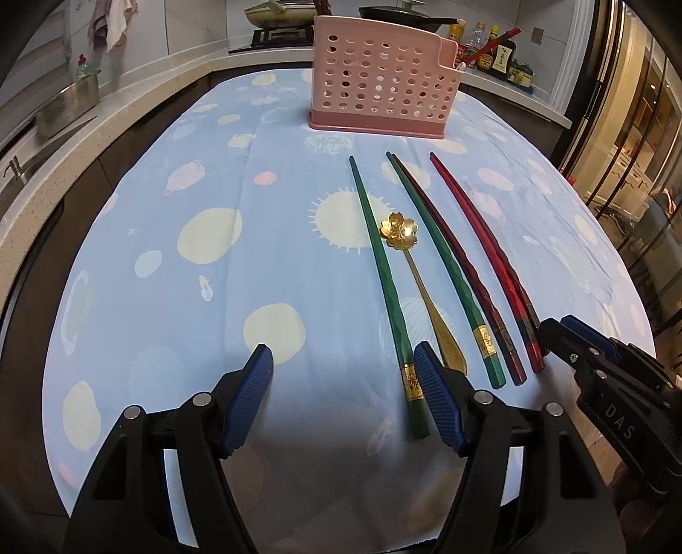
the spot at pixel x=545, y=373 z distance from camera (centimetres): 12.8
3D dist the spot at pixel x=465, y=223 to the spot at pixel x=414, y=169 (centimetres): 8.0
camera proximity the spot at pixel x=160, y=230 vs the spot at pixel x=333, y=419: spot at pixel x=333, y=419
